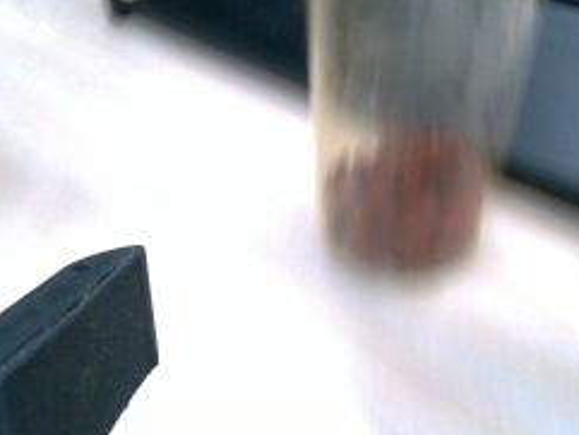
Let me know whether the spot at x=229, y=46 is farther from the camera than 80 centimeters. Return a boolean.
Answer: false
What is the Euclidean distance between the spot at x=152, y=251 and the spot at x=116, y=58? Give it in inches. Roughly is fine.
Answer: roughly 7 inches
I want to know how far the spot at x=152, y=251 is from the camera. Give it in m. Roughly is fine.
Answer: roughly 0.20 meters
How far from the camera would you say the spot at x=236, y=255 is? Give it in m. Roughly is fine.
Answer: roughly 0.19 meters
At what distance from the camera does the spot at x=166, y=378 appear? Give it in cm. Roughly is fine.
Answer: roughly 16 centimeters
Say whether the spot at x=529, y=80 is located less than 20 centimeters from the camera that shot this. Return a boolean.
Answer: false
